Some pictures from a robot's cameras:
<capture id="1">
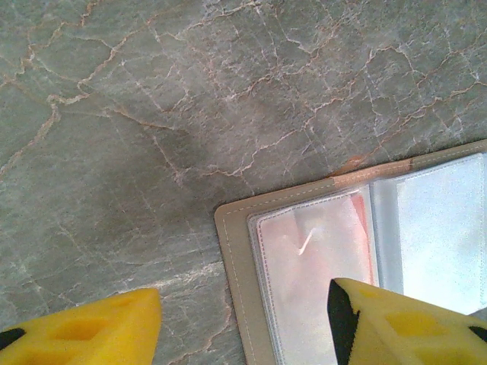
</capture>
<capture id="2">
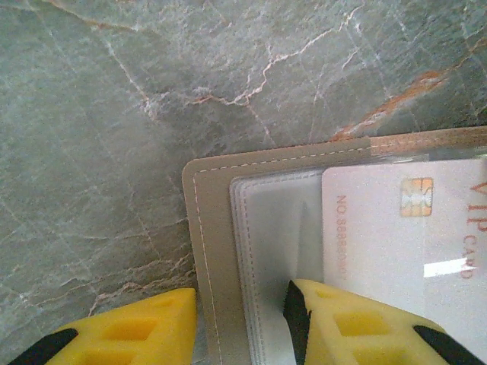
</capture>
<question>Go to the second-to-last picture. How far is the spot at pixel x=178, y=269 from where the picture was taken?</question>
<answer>5.4 inches</answer>
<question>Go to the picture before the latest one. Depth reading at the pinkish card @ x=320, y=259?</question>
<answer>5.8 inches</answer>
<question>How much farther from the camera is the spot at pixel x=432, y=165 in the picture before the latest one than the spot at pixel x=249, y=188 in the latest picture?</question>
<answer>2.7 inches</answer>
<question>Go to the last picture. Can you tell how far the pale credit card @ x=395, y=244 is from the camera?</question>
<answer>3.7 inches</answer>
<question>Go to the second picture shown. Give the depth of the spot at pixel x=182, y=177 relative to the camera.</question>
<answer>3.5 inches</answer>
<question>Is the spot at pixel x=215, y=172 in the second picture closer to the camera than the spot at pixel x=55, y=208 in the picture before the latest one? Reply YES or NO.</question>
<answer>YES</answer>
